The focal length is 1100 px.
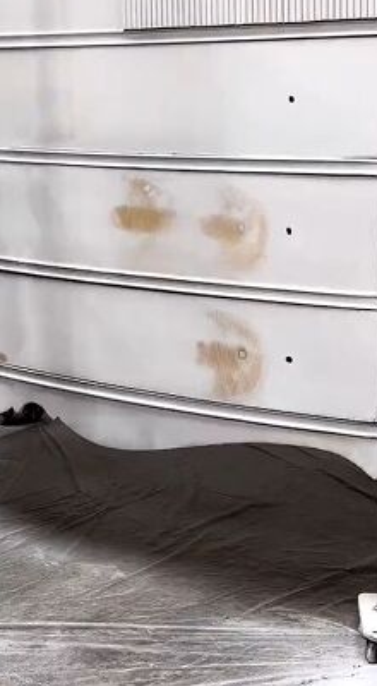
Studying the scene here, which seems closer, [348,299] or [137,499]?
[348,299]

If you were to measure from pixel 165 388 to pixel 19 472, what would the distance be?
25.5 inches

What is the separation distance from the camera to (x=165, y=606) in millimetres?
1473

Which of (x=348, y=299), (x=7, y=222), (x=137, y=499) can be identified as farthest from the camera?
(x=137, y=499)

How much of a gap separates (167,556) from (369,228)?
63 centimetres

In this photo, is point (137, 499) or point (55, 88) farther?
point (137, 499)

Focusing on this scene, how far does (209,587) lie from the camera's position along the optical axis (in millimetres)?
1526

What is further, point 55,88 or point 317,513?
point 317,513

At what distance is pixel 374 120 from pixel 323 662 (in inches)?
25.0

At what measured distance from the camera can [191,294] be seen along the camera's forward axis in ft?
4.51

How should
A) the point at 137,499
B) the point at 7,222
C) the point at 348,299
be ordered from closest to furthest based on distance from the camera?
the point at 348,299
the point at 7,222
the point at 137,499

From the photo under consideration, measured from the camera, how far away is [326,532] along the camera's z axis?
5.57 feet

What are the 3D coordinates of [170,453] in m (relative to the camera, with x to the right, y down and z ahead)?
(-0.03, 0.20, 2.04)

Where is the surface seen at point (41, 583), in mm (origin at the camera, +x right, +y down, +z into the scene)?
(-205, 335, 1552)

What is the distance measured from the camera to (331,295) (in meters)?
1.28

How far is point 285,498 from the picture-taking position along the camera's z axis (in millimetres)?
1838

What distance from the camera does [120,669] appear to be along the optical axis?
1318mm

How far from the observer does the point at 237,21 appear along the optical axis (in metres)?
1.27

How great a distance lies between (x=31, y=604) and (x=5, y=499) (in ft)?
1.28

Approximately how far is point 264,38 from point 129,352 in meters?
0.44

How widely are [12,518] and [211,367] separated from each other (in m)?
0.57

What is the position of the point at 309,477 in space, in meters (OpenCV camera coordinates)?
(0.21, 0.23, 1.93)

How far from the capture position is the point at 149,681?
129 cm
